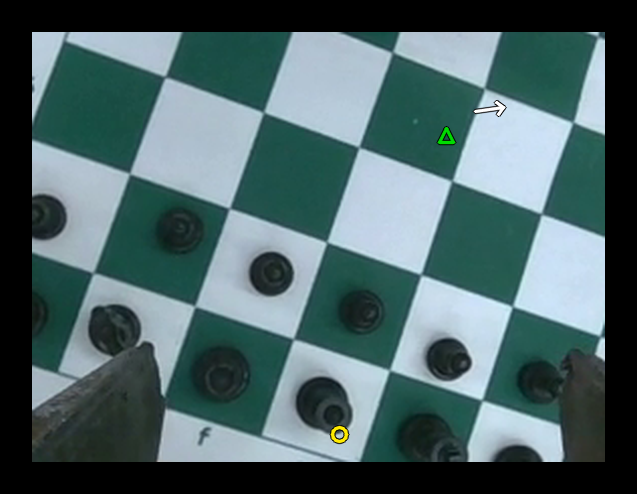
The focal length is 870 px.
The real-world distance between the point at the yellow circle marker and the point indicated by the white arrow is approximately 13.7 cm.
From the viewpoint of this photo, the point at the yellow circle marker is 31.8 cm away.
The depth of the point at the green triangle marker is 32.7 cm.
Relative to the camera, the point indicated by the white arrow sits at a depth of 33.0 cm.
